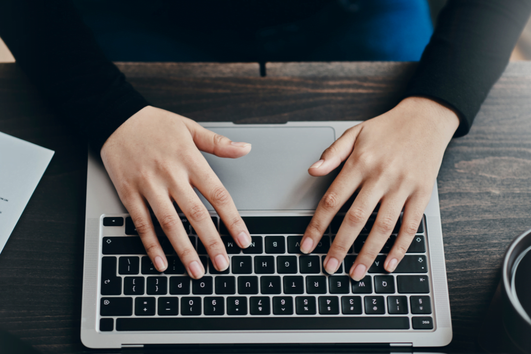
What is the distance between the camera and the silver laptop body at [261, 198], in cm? 32.6 cm.
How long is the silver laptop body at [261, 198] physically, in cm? 30.8 cm.
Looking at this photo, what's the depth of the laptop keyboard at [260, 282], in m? 0.306 m.
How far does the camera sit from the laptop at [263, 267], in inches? 12.1 in.
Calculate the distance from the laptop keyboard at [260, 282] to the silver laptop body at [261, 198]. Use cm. 7.2 cm.
